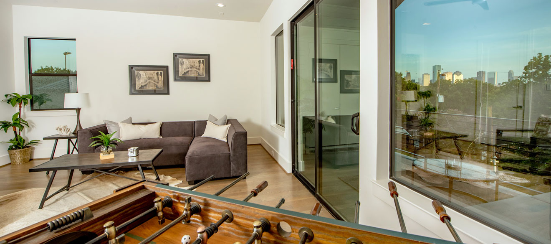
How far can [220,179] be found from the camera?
3.40 metres

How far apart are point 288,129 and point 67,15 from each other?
14.8 ft

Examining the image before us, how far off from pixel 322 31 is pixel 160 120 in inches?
152

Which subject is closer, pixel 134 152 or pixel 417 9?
pixel 417 9

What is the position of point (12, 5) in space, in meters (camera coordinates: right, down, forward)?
(-4.49, -1.99, 4.30)

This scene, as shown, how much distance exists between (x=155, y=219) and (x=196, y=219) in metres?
0.17

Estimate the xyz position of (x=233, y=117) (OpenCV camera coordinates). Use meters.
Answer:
(-0.93, -0.10, 5.51)

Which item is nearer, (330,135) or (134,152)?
(330,135)

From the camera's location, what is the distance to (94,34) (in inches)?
184

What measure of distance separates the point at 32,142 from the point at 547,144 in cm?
625

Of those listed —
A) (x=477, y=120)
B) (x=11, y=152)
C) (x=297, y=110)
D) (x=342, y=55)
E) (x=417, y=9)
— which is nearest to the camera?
(x=477, y=120)

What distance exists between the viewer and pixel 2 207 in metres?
2.50

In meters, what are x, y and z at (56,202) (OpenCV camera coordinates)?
(-2.30, 0.84, 2.65)

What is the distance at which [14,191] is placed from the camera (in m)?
2.96

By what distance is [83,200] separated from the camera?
105 inches

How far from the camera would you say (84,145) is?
3629 millimetres

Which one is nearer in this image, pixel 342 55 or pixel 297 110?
pixel 342 55

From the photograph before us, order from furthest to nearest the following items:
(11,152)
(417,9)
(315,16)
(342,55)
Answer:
(11,152)
(315,16)
(342,55)
(417,9)

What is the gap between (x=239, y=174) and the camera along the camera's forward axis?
3.36 metres

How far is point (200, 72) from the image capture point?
17.1 feet

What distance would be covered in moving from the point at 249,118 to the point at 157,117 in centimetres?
189

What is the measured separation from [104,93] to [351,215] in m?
4.92

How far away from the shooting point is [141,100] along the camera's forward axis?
16.3ft
